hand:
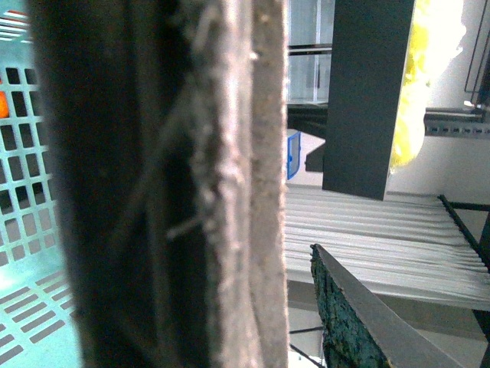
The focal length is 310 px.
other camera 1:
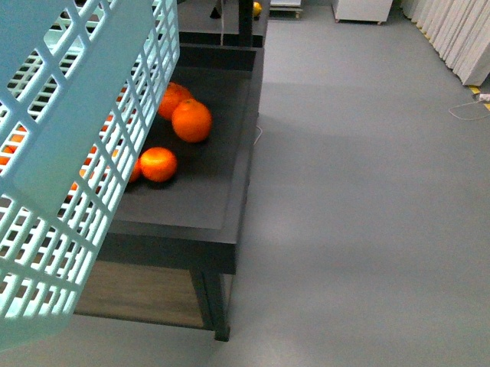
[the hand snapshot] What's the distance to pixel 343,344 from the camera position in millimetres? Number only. 78
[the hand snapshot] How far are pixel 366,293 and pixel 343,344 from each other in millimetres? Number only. 15
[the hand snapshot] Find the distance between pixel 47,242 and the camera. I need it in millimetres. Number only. 300
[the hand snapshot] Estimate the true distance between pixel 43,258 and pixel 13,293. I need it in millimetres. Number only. 42
